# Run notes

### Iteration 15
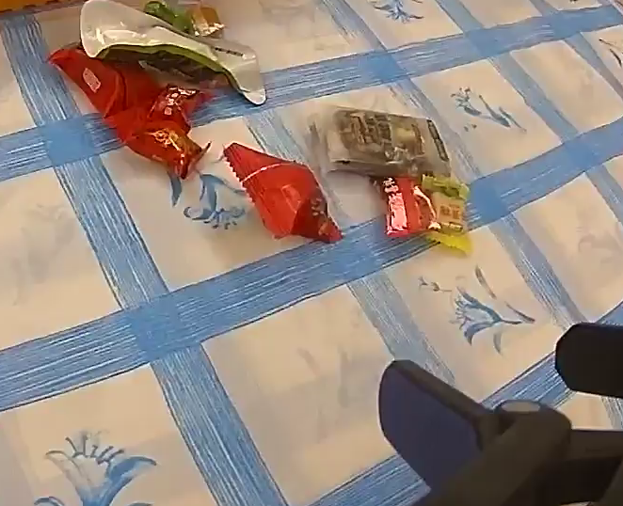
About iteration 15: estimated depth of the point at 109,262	32.9cm

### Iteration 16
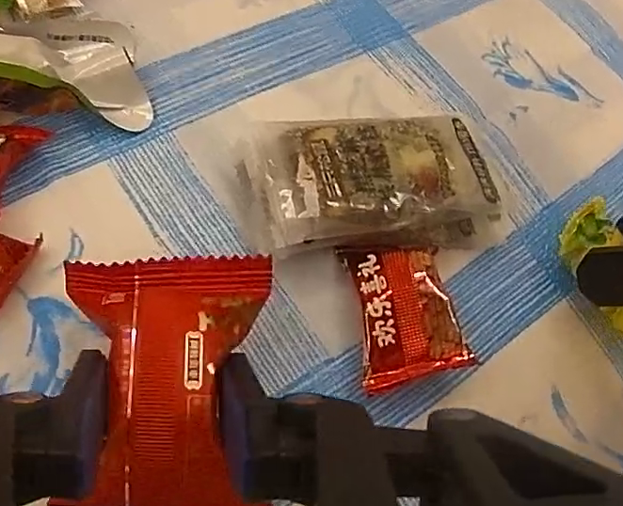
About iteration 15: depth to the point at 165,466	28.9cm

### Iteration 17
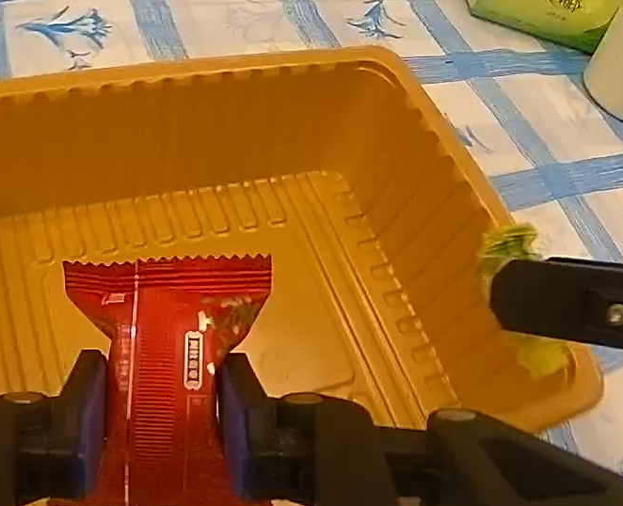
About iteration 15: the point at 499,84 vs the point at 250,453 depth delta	20.0cm
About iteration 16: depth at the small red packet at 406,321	19.9cm

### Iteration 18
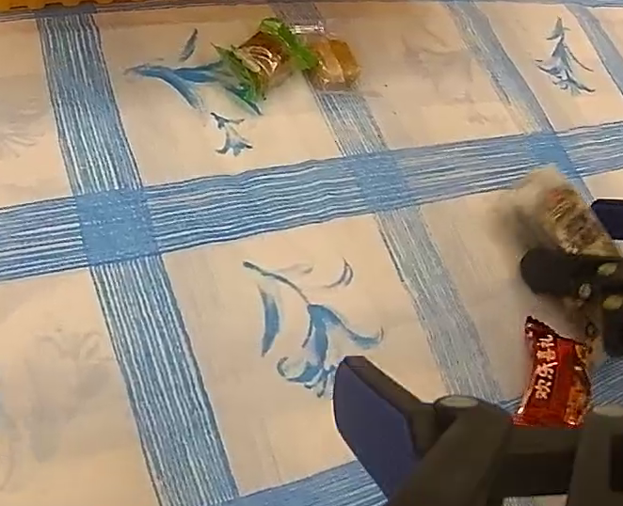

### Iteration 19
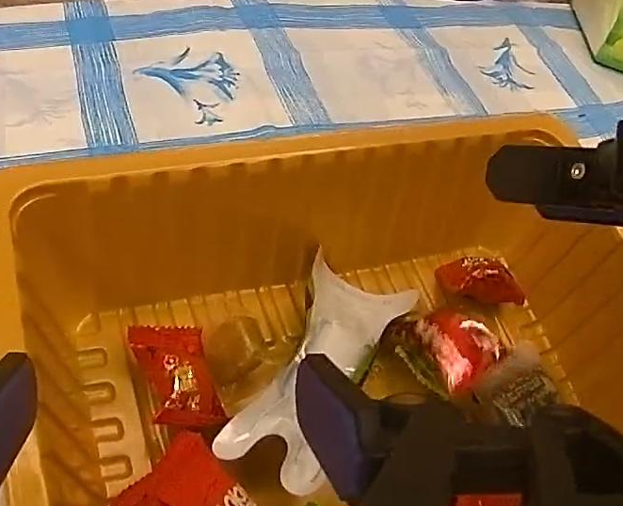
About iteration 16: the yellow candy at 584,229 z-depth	23.0cm

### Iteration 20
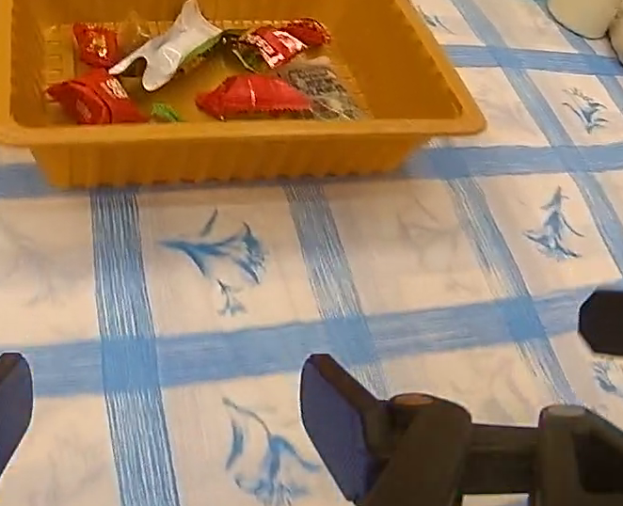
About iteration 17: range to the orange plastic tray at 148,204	34.7cm
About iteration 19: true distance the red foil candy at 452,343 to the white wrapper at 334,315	5.1cm
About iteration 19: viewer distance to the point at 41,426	19.2cm
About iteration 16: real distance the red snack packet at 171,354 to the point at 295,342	6.0cm
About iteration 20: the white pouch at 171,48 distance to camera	43.2cm
